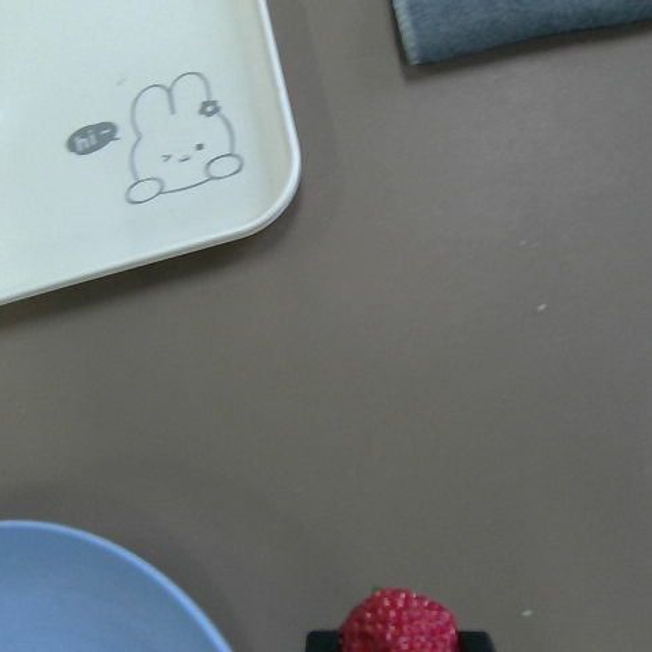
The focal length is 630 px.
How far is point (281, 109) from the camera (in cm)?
29.1
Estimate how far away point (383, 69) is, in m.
0.298
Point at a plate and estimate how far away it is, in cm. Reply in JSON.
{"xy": [93, 139], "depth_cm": 31.9}
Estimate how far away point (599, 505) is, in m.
0.236
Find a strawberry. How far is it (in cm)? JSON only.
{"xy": [394, 621], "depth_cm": 14.9}
